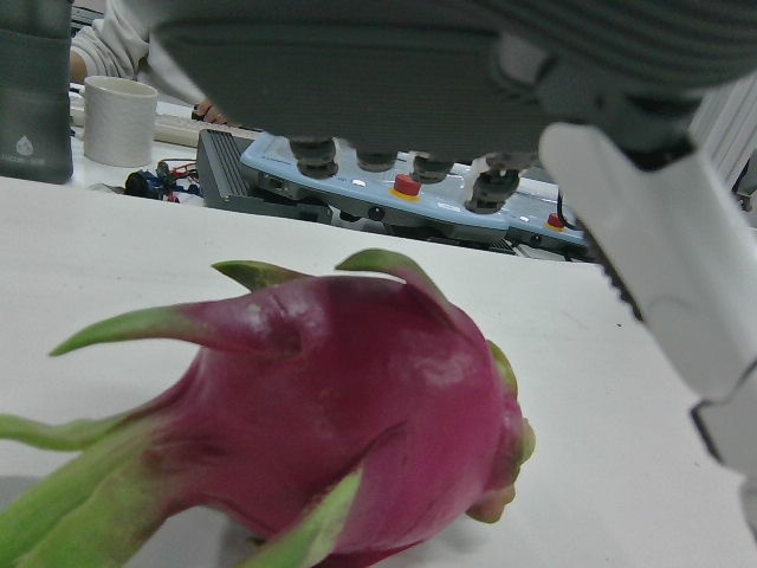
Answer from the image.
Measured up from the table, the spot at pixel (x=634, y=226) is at 17.0 centimeters.
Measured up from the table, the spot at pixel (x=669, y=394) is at 0.0 centimeters.
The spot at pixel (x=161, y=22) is 17.6 centimeters above the table.
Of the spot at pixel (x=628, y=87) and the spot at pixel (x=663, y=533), the spot at pixel (x=663, y=533) is lower.
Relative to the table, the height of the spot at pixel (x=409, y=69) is 17.9 centimeters.
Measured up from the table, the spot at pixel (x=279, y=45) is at 17.7 centimeters.
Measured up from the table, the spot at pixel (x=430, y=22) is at 18.6 centimeters.
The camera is 18.7 centimeters above the table.
